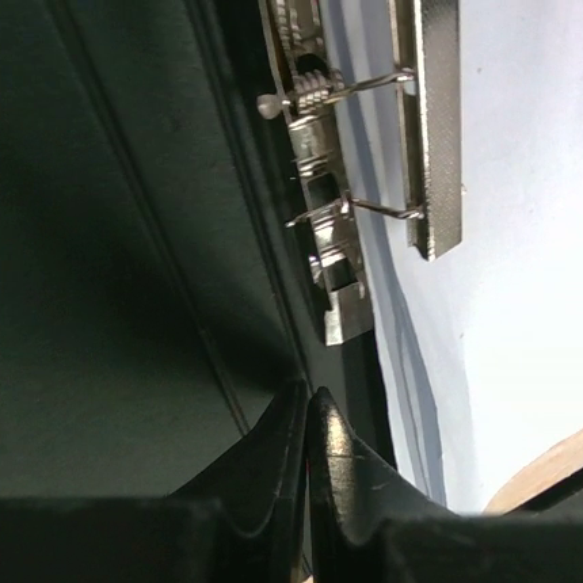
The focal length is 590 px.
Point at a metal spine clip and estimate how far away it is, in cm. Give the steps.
Location: (312, 87)
Endpoints: (298, 172), (460, 169)
Size in the image = √((460 − 298)² + (172 − 169)²) = 162 px
Actual size ≈ 3.0 cm
Depth = focal length × actual size ÷ size in the image = 590 × 3.0 ÷ 162 = 10.9 cm
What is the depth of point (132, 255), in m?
0.11
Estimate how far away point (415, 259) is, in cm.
14.4
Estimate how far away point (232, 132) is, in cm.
10.9
